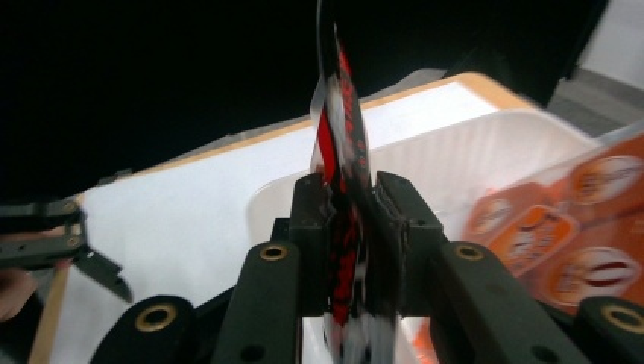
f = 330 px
From the viewpoint of this photo, the spot at pixel (189, 102) is 110.0cm away.
The distance from the camera to the orange pack near (580, 217) is 17.6cm.
The distance from the camera to the spot at pixel (539, 263) is 17.5cm.
The distance between the lens and the spot at pixel (131, 125) is 105.9cm.
